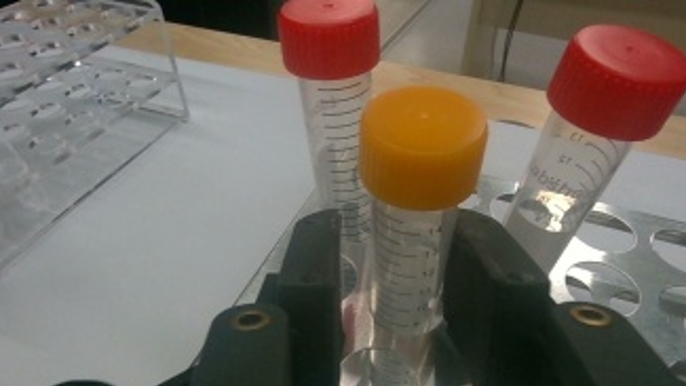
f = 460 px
Determine whether the red cap @ [623, 76] is narrower than 40 millimetres. Write 1 for yes and 0 for no.

1

how far apart the red cap @ [623, 76] and the orange-capped tube @ [425, 125]
(in millimeters) Just the number.

33

